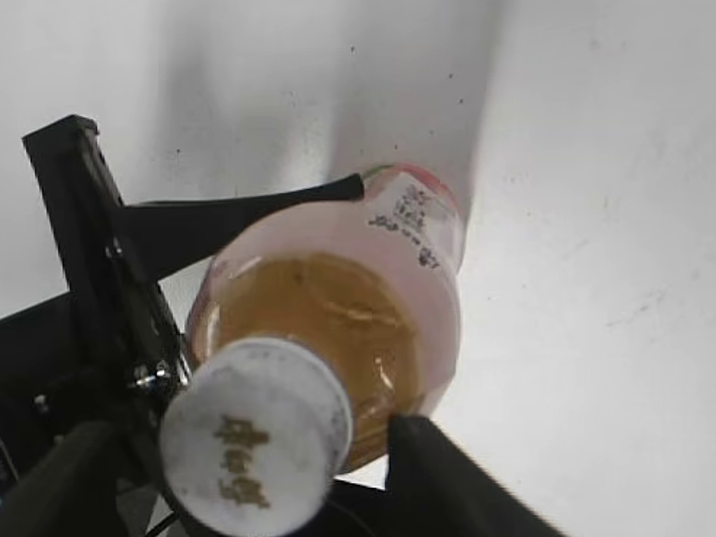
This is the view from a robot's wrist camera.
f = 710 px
Query: What is the depth gap between the gripper fingertips and the bottle, along the approach direction only?
1: 20 mm
2: 10 mm
3: 41 mm
4: 82 mm
Result: 1
Query: What about the white cap, within 9 mm of the jaw tips?
1: No
2: Yes
Result: 1
Query: how far sideways is the bottle from the tool tip
Result: right by 14 mm
Query: Teleop check: in the wrist view, should I jog up or down to line up with the bottle, and how far?
Result: up by 19 mm
